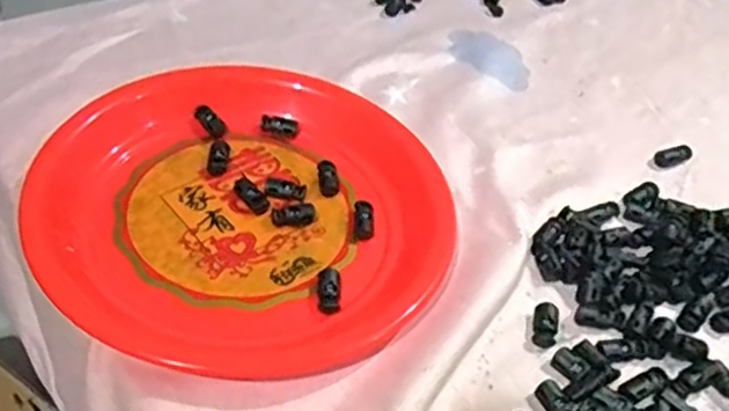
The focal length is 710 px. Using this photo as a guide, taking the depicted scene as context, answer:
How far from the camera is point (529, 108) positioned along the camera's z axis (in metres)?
0.58

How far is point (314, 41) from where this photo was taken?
620 mm

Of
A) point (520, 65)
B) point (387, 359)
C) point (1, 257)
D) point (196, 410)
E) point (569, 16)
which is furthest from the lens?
point (569, 16)

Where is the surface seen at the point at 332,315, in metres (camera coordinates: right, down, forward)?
(-0.019, 0.064, 0.407)

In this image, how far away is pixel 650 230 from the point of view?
0.49m

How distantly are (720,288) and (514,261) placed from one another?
0.407 feet

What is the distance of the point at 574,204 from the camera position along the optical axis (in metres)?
0.50

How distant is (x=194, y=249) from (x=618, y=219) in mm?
280

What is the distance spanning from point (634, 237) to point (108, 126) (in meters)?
0.36

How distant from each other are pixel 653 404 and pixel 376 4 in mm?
421

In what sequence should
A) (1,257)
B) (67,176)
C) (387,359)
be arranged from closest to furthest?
1. (387,359)
2. (67,176)
3. (1,257)

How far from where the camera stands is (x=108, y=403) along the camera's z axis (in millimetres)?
355

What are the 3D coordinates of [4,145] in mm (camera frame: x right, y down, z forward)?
(-250, -42, 471)

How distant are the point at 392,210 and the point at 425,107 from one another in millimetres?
133

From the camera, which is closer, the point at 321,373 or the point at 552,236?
the point at 321,373

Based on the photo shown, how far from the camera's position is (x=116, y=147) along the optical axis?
468 mm

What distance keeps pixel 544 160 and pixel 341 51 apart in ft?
0.64

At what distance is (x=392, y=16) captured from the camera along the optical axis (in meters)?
0.66

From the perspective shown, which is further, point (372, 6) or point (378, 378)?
point (372, 6)

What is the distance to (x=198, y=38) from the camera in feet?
1.97

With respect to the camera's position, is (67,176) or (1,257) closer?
(67,176)

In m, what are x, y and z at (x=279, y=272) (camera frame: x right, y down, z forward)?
(-0.052, 0.041, 0.422)

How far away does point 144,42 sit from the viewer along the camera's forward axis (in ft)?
1.94
